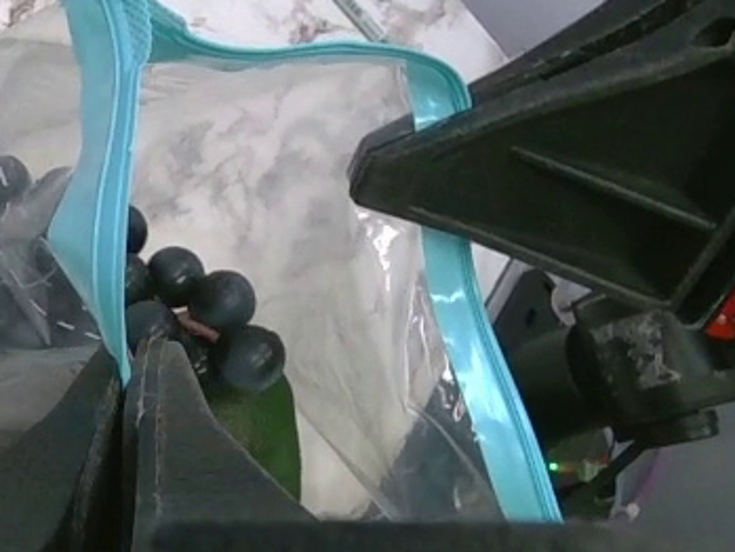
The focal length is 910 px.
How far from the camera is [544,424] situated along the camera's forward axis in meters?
0.575

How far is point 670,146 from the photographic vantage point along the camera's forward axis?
222mm

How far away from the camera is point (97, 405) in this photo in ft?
0.347

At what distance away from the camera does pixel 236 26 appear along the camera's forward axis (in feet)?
1.830

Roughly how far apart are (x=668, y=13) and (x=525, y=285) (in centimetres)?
43.0

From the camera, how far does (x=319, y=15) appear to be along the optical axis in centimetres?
61.5

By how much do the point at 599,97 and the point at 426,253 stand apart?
56mm

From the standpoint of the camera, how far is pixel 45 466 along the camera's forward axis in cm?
8.6

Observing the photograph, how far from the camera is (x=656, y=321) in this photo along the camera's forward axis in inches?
19.67

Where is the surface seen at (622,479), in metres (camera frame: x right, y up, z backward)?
(0.163, -0.134, -0.654)

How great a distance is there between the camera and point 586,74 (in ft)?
0.692

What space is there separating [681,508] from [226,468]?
0.652 meters

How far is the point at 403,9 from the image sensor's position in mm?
681

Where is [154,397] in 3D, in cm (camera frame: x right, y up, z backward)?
(-2.6, -1.5, -11.0)

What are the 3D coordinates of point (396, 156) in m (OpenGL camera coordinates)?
(0.006, 0.027, -0.214)

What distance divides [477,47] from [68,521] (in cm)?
68.9
